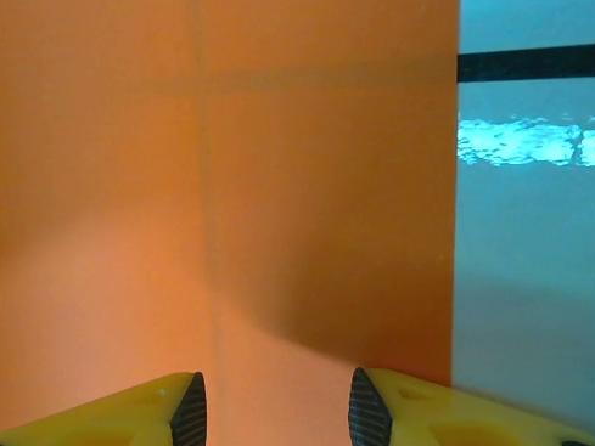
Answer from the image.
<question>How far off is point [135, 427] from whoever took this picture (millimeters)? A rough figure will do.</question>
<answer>67 millimetres</answer>
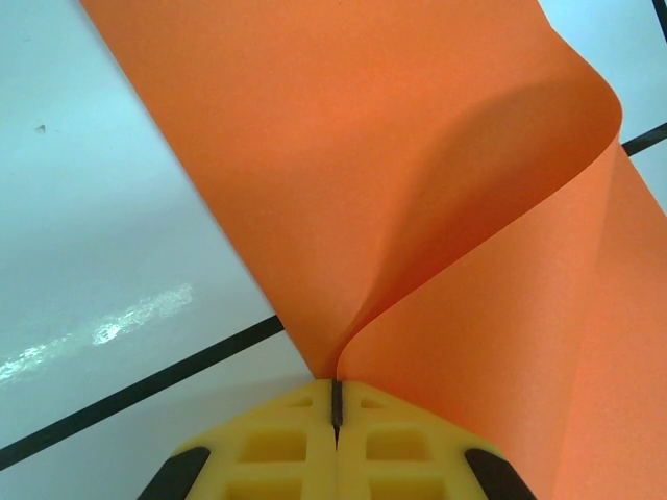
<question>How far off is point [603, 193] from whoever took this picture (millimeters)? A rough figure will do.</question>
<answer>101 millimetres</answer>
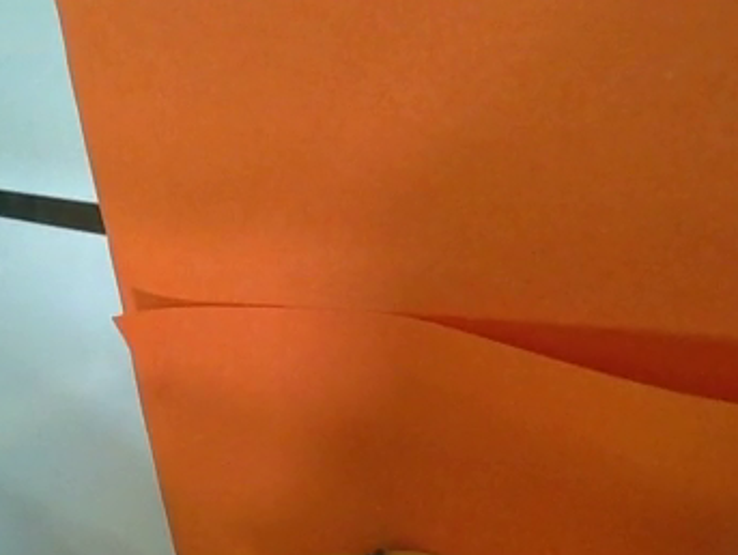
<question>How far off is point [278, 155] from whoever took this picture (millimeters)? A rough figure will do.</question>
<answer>86 millimetres</answer>
